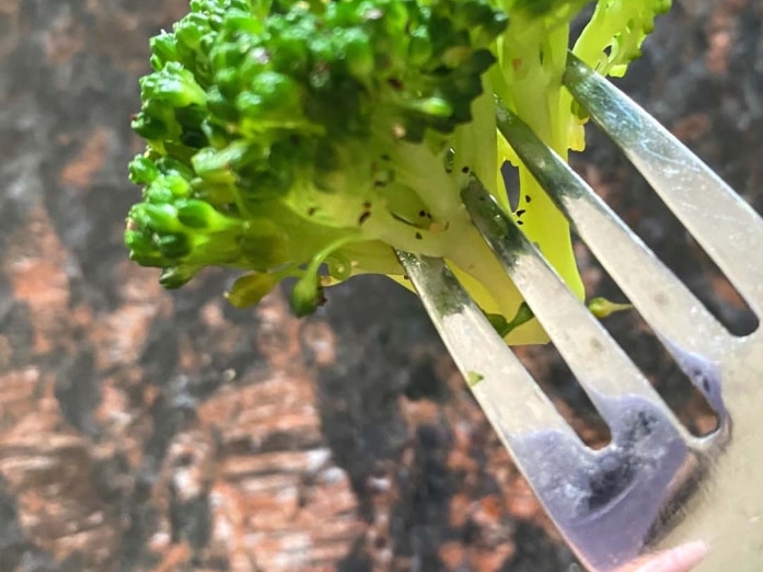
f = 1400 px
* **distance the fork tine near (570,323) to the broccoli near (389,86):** 2 centimeters
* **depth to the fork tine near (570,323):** 10 centimeters
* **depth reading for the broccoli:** 10 centimeters
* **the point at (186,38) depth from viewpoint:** 11 centimeters
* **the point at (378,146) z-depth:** 10 centimeters
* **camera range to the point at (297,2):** 10 centimeters
